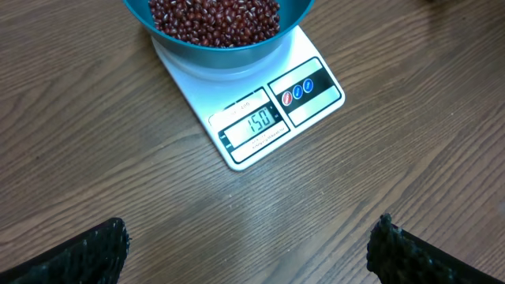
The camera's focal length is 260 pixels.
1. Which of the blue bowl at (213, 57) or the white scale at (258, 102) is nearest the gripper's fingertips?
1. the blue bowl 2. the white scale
1.
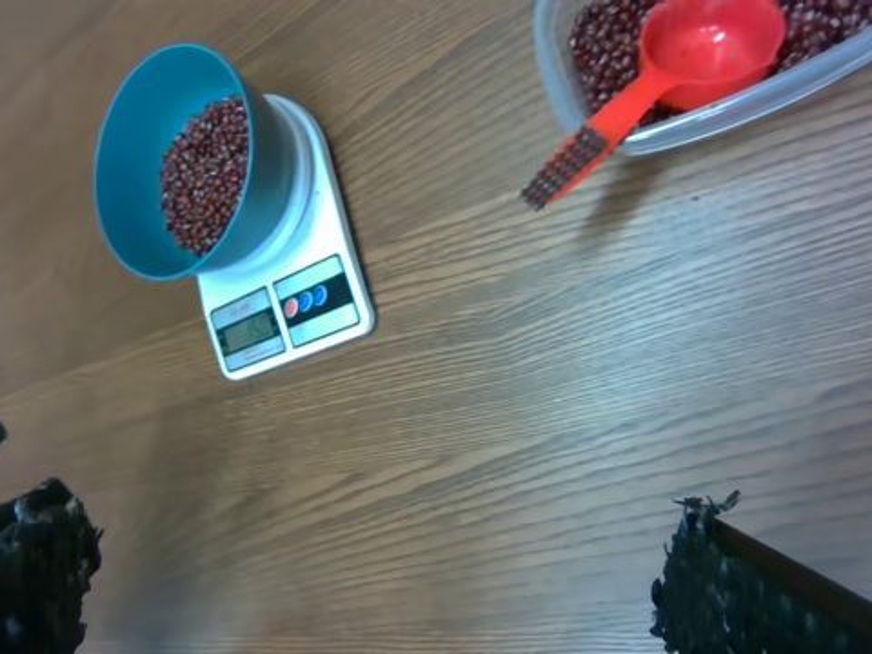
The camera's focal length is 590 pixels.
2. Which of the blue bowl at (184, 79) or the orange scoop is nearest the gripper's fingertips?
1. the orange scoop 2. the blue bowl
1.
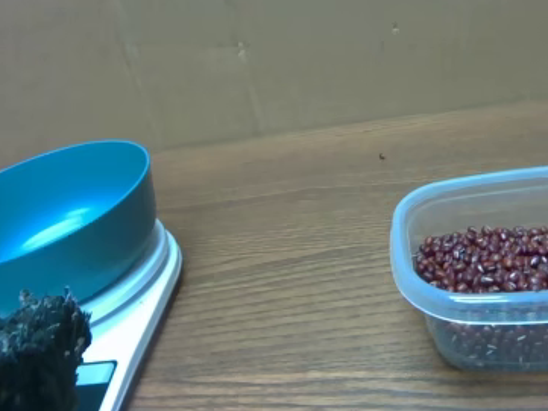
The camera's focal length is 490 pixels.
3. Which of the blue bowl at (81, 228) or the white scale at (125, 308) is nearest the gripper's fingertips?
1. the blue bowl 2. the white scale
1.
